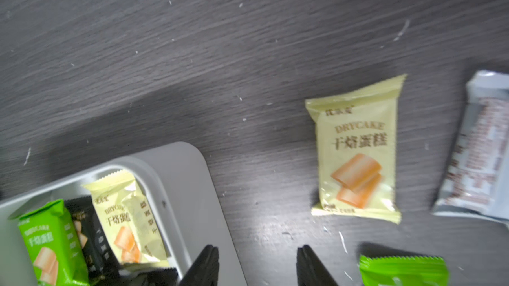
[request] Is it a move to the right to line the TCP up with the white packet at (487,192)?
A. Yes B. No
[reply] A.
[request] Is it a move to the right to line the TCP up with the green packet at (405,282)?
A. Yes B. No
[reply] A.
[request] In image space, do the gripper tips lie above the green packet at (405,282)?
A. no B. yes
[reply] B.
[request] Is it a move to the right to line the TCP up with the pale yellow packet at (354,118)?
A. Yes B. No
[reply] A.
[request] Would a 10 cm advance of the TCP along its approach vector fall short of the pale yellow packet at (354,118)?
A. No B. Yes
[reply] A.
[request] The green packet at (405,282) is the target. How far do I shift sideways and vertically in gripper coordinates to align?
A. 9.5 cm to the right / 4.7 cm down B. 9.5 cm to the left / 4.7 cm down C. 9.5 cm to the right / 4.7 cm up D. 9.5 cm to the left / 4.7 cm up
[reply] A.
